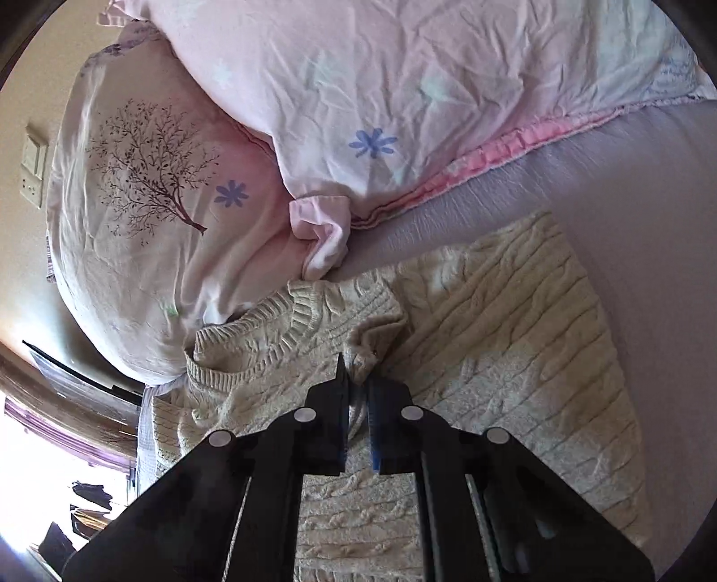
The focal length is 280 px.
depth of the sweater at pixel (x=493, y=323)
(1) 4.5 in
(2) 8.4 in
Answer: 1
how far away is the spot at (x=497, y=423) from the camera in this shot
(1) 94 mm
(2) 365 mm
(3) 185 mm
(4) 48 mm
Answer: 1
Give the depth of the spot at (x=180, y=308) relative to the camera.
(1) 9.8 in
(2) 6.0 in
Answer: 1
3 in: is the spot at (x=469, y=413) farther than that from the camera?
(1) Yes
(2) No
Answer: 1
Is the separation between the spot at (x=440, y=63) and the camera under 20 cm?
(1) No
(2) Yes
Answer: 2
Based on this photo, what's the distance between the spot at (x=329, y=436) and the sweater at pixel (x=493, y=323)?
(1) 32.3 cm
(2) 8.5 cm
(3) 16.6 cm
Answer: 2
